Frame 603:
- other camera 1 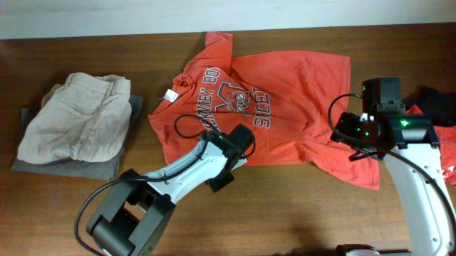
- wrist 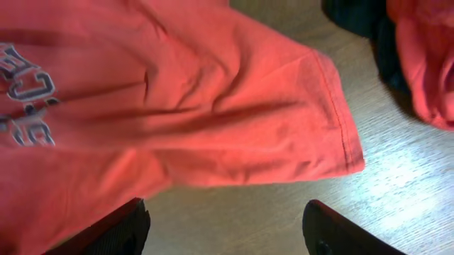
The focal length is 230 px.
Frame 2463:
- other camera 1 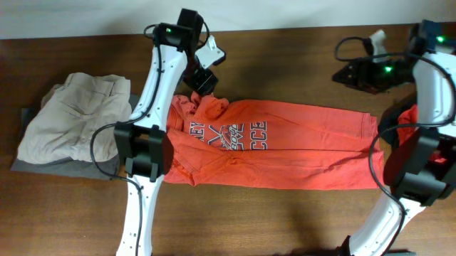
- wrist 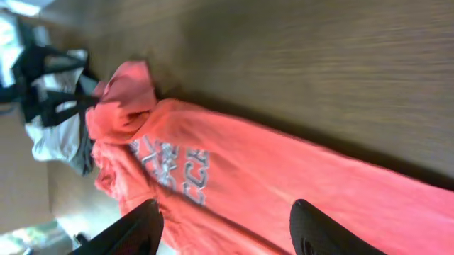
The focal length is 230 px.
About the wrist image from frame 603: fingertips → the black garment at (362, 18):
255 millimeters
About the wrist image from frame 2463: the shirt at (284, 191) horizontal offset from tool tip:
64 millimeters to the right
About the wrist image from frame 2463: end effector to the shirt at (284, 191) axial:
126 millimeters
